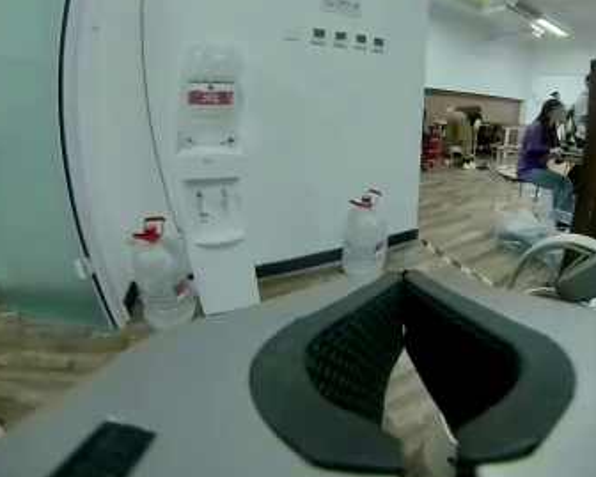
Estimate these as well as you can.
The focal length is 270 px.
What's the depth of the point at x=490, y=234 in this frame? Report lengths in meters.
1.844 m
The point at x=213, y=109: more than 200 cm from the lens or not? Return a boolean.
false
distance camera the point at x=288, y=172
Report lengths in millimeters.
1537 mm
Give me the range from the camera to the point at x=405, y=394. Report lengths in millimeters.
983 mm
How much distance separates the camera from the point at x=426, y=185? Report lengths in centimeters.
309.9 cm
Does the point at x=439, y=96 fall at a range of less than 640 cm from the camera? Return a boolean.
true
